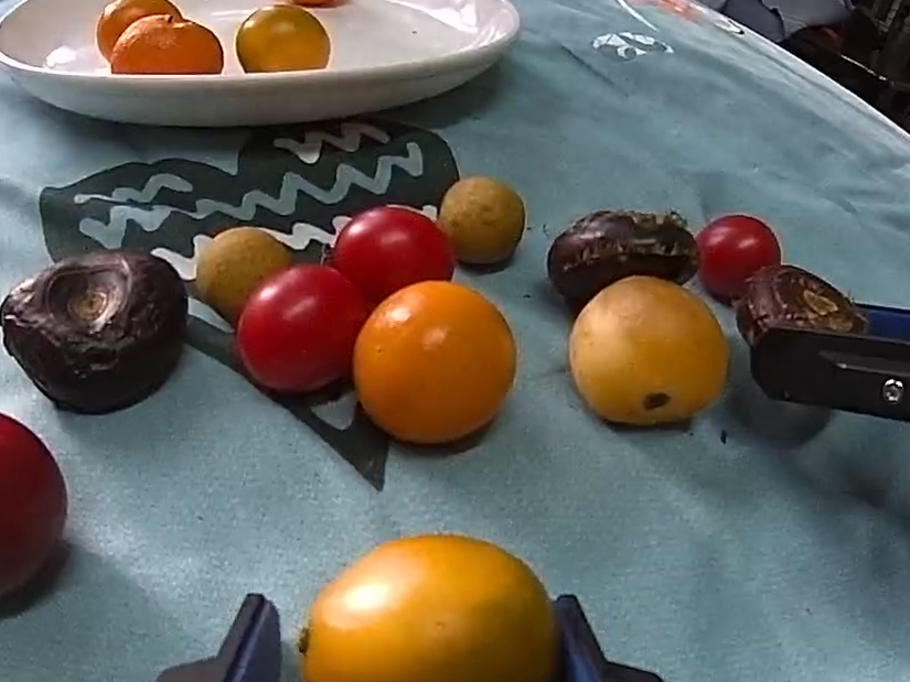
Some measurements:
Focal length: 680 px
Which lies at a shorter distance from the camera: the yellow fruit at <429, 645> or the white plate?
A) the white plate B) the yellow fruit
B) the yellow fruit
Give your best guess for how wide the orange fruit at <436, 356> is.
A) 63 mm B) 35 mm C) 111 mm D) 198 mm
B) 35 mm
